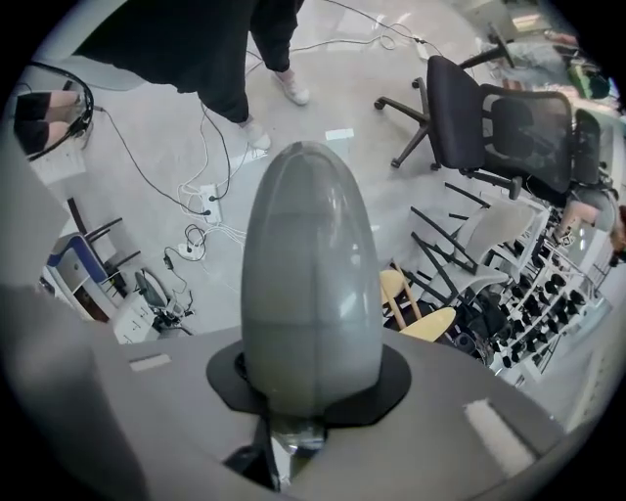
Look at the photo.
What depth does the camera see point (398, 295) at in m?
1.42
If you measured straight from point (406, 159) to point (417, 264) with a ruler, what would you get in m?
1.03
Guess how far point (417, 264) is from the lens. Measure in m.
1.35
What's the distance to point (228, 318) from the camera position in m?
1.33
How far away from the viewer does point (410, 136) sit in m?
0.75
From the camera's point of view, is point (371, 220) or point (401, 250) farther away?
point (401, 250)
So how far away from us is point (406, 159) in this picture in m?
0.84
